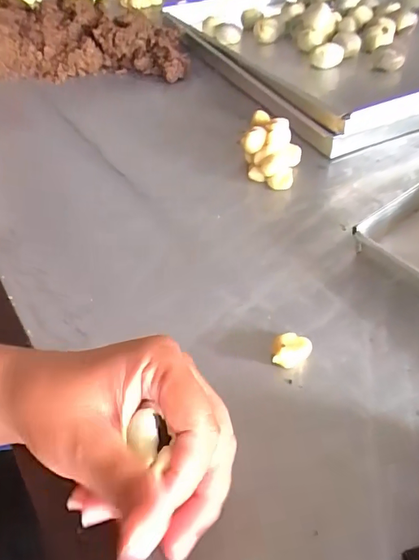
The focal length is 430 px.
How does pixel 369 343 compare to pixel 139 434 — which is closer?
pixel 139 434

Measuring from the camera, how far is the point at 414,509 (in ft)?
0.787

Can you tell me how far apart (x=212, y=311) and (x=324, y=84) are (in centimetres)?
42.4

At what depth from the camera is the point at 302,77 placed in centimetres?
59.2

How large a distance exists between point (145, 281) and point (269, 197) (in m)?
0.164

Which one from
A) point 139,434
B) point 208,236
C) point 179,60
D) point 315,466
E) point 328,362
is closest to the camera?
point 139,434

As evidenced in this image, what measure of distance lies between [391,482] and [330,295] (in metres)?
0.141

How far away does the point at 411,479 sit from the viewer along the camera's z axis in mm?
251

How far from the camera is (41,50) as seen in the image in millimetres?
658

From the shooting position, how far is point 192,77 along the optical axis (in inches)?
25.47

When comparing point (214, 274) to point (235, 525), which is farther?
point (214, 274)

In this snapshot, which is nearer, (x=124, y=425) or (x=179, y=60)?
(x=124, y=425)

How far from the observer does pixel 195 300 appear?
13.52 inches

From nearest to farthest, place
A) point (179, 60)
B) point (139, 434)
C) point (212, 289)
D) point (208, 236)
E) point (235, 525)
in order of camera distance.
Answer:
1. point (139, 434)
2. point (235, 525)
3. point (212, 289)
4. point (208, 236)
5. point (179, 60)

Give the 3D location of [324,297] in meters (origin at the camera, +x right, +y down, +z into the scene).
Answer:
(0.091, 0.014, 0.343)

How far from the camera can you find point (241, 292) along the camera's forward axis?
0.352m

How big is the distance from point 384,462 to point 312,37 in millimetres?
577

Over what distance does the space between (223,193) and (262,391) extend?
0.227m

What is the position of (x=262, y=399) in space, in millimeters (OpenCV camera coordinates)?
(35, 79, 285)

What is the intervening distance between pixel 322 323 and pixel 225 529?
6.20 inches

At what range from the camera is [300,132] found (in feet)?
1.570

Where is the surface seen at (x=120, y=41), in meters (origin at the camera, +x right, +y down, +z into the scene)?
(-0.129, -0.347, 0.629)

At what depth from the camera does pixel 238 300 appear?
345 mm
